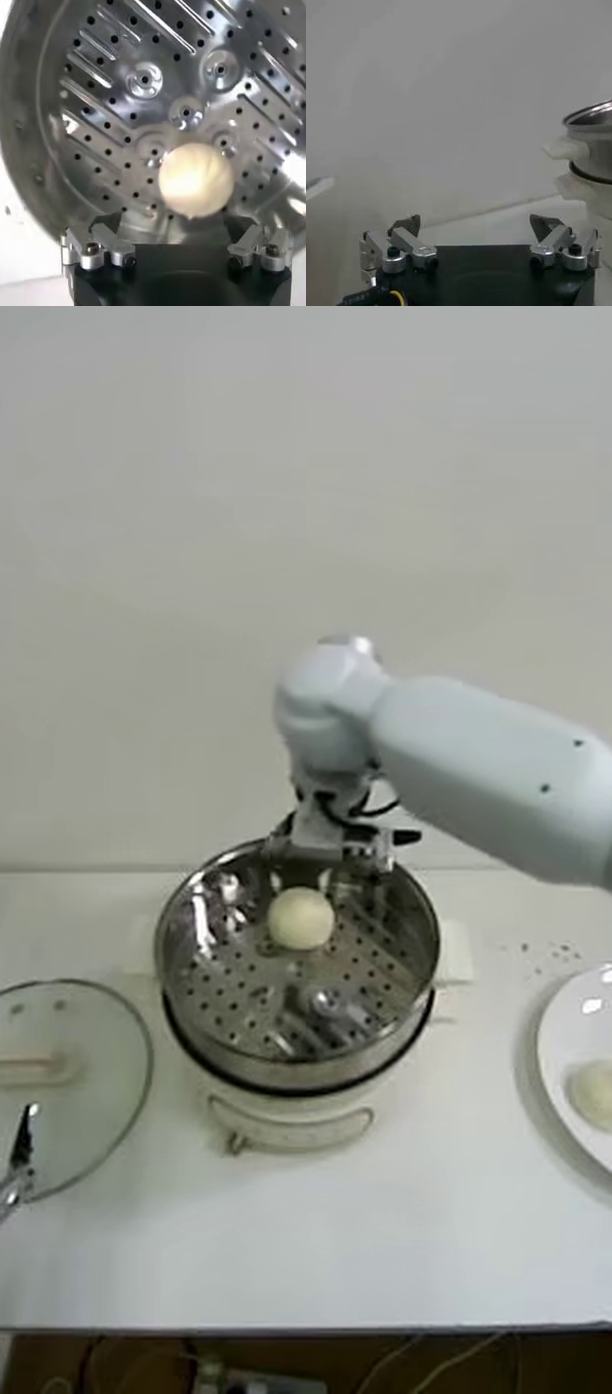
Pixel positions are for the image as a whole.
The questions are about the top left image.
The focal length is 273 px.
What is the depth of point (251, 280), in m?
0.137
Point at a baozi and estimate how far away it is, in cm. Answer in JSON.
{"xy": [195, 180], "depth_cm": 24.9}
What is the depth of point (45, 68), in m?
0.242
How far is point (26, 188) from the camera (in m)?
0.213
